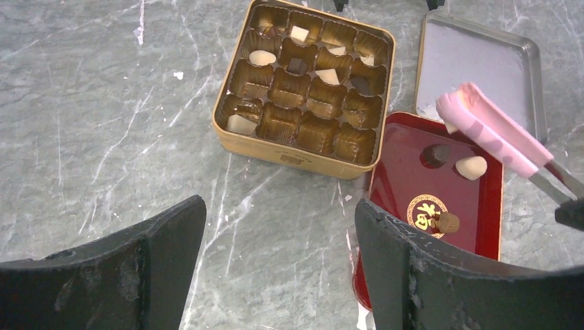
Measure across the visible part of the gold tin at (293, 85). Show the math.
Real span ≈ 17.9 cm
Edge pixels: (228, 69), (385, 108)
Span in the image = sqrt((385 - 228)^2 + (108 - 69)^2) = 162 px
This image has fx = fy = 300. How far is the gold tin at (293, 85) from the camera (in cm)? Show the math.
Distance from the camera = focal length * real span / span in the image = 300 * 17.9 / 162 = 33.1 cm
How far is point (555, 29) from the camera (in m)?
0.47
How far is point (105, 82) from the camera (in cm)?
35.8
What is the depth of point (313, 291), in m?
0.33
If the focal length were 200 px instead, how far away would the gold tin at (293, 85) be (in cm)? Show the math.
Distance from the camera = focal length * real span / span in the image = 200 * 17.9 / 162 = 22.1 cm
